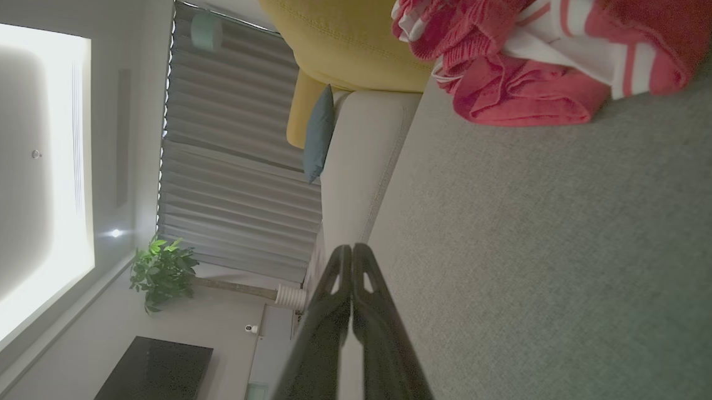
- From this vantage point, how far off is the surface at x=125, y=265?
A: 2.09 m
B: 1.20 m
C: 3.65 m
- C
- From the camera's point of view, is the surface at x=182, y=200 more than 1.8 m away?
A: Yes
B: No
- A
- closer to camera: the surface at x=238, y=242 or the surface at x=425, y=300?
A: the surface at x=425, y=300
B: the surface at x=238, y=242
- A
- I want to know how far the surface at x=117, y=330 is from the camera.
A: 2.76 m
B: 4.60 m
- A
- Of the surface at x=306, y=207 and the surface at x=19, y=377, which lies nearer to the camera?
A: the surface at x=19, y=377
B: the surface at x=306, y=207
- A
